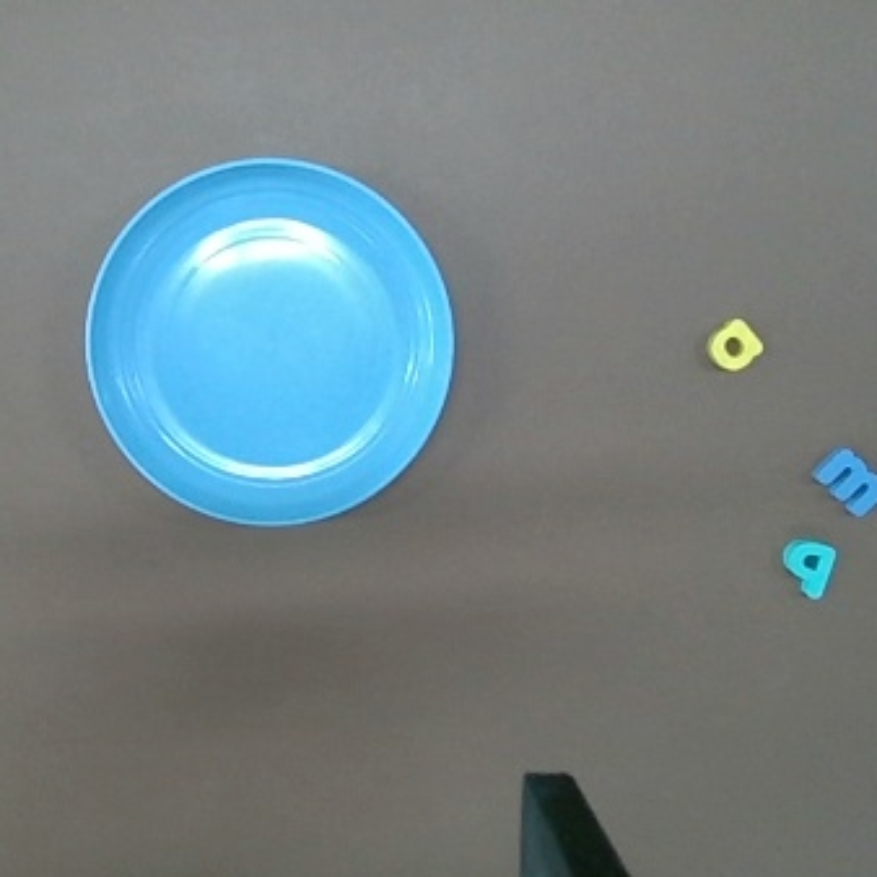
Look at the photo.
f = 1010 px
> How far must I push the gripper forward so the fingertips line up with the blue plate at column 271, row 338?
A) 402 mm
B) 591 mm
A
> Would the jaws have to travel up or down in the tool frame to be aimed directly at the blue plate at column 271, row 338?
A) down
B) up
B
